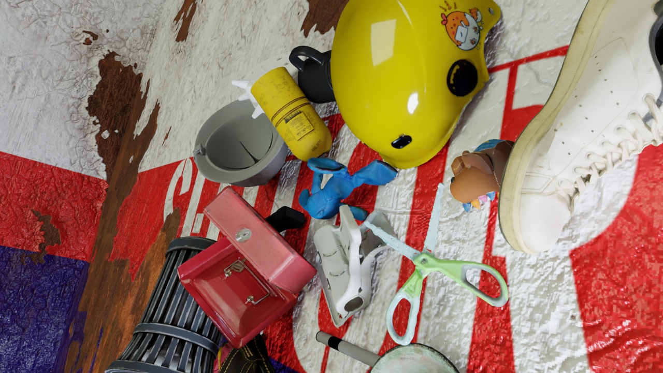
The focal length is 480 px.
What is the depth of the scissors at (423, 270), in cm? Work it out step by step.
Edges: (438, 184), (500, 307)
True span across the view ≈ 14.0 cm
Span in pixels = √((500 − 438)² + (307 − 184)²) = 138 px
Depth = focal length × true span ÷ span in pixels = 480 × 14.0 ÷ 138 = 48.7 cm
